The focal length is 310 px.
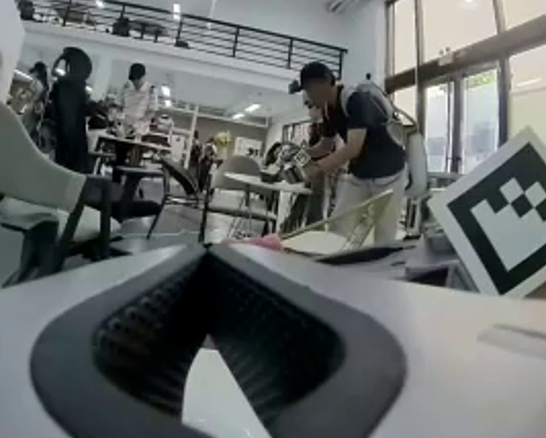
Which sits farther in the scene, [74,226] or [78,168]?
[78,168]

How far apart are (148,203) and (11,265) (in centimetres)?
77.5

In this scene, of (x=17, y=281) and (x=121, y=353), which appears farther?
(x=17, y=281)

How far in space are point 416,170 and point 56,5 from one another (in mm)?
7199

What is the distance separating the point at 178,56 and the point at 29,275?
19.715ft

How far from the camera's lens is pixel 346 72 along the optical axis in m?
6.42

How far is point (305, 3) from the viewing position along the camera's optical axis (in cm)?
600.0

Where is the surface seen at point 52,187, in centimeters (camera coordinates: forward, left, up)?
(73.9, 60.5, 4.6)

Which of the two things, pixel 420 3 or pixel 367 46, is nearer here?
pixel 420 3

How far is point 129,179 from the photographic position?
4.309ft

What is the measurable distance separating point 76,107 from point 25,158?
1.725 ft

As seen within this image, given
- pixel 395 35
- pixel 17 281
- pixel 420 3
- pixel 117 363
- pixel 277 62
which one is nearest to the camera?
pixel 117 363

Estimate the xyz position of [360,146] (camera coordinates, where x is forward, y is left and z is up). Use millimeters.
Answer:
(1651, -477, 363)

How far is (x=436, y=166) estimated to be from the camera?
14.894ft

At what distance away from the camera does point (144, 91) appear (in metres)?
3.03

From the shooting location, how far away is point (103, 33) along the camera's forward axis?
458.9cm

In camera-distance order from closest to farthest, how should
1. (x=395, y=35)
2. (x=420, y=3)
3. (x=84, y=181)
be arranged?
1. (x=84, y=181)
2. (x=420, y=3)
3. (x=395, y=35)

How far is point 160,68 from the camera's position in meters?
5.28

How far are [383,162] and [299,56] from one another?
5690 mm

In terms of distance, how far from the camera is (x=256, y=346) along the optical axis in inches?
3.81

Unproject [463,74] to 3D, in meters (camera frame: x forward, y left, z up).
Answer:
(4.007, -2.884, 1.831)

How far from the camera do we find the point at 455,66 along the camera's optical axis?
4.05 m

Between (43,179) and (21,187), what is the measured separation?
3.12 inches
